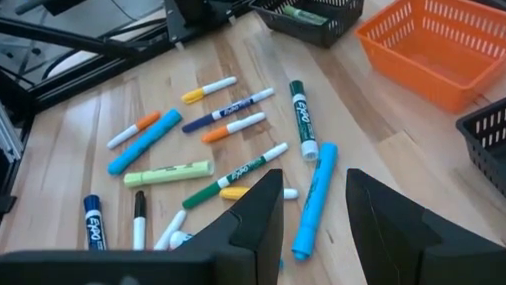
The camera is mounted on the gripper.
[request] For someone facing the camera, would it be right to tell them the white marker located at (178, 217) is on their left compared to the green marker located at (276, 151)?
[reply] No.
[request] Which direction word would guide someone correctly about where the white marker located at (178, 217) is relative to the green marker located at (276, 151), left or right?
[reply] Left.
